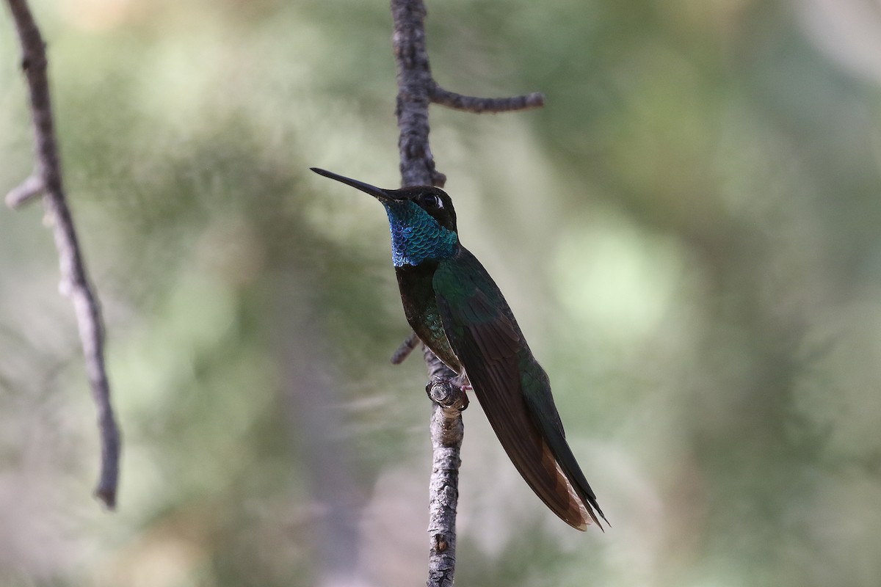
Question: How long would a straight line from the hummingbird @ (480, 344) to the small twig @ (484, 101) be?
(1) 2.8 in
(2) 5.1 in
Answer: (1)

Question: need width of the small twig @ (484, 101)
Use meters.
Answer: 0.004 m

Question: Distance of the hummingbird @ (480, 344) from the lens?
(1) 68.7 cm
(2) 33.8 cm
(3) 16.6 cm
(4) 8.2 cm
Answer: (2)

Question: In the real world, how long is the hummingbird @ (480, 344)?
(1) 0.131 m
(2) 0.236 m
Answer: (1)

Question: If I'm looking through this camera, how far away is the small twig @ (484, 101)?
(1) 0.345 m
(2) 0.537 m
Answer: (1)

